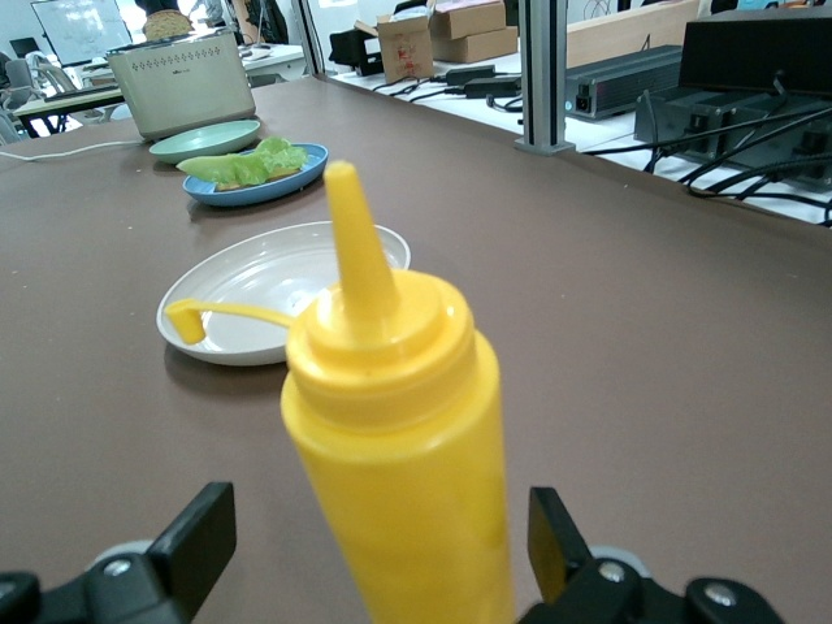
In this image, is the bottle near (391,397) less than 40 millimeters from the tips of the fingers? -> No
